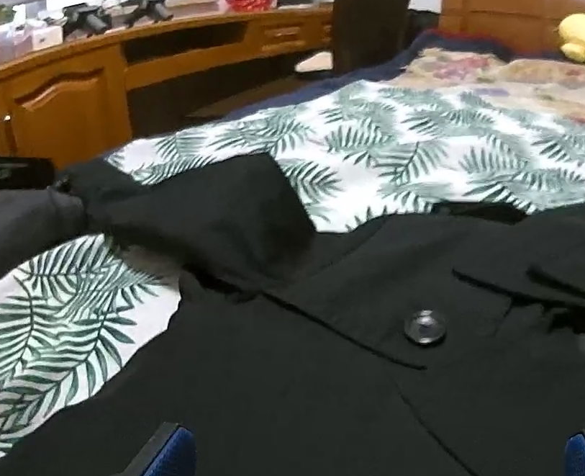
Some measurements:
Between the surface at 382,230 and the black double-breasted coat at pixel 463,400, the one that lies farther from the camera is the surface at 382,230.
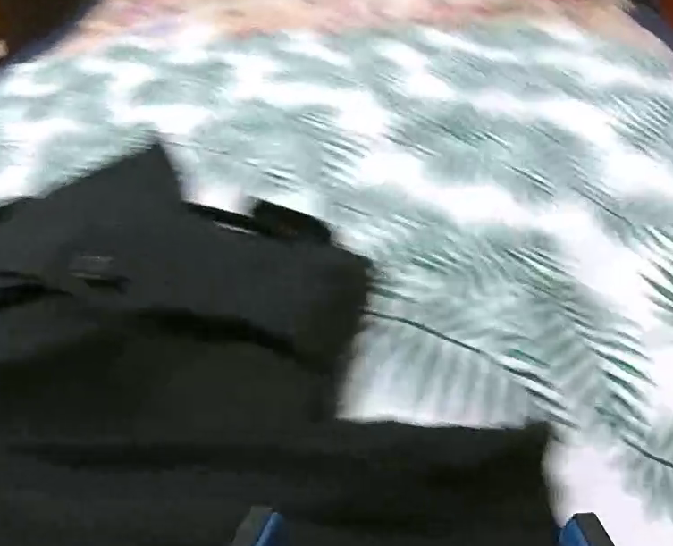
Between the folded sleeve at pixel 437,483 and the surface at 587,439, the one that lies farther from the camera is the surface at 587,439.
